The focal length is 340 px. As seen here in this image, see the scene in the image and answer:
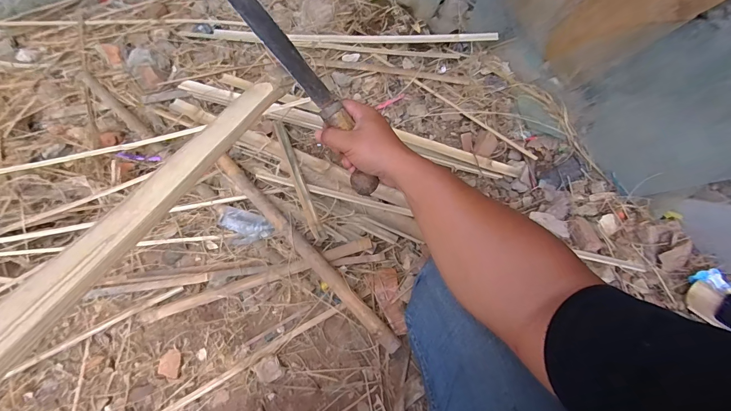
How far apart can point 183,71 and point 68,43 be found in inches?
14.93

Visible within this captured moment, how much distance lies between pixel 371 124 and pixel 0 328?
35.5 centimetres

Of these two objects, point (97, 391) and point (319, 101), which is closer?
point (319, 101)

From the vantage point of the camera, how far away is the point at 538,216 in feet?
2.807

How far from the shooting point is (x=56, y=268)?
0.219 meters

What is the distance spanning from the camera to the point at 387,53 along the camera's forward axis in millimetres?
1097

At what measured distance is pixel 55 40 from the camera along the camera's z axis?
1.089 meters

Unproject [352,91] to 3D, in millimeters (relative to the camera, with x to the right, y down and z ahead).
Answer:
(-42, -357, 1063)

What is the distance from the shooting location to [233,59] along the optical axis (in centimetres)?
106.4

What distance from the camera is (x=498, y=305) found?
1.075 ft

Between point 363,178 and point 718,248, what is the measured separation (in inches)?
35.65

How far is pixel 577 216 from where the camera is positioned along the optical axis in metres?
0.873

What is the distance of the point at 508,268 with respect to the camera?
32.6 centimetres

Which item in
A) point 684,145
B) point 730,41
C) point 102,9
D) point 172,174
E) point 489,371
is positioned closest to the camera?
point 172,174

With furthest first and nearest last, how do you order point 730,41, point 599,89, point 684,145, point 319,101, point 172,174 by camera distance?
point 599,89 > point 684,145 > point 730,41 > point 319,101 > point 172,174

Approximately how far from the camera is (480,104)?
1012 millimetres

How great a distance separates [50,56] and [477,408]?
141.7 centimetres

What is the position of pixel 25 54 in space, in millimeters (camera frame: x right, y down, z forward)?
(-1034, -459, 1032)

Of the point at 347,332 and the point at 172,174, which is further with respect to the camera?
the point at 347,332

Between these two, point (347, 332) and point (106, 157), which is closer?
point (347, 332)

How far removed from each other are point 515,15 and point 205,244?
108.6 cm

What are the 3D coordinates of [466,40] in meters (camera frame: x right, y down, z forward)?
(0.320, -0.519, 1.069)

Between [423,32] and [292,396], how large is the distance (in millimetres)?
1136
